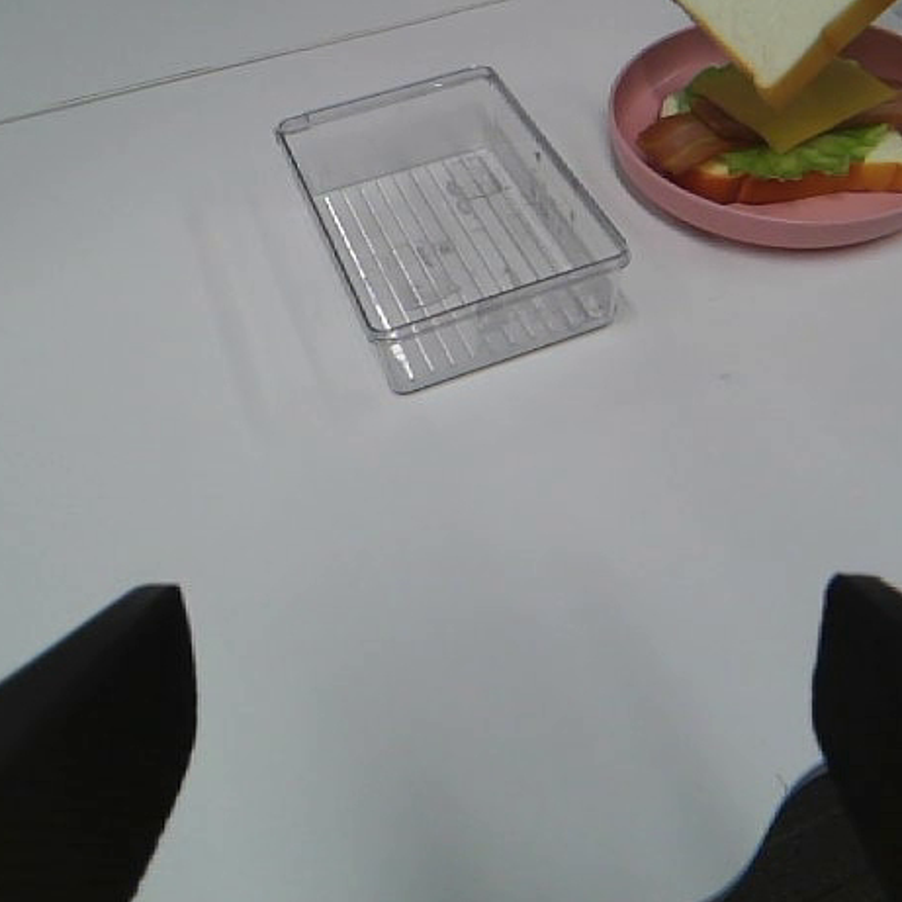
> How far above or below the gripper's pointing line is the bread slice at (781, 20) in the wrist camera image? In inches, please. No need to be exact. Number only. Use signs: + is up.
3
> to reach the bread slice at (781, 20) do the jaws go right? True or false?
true
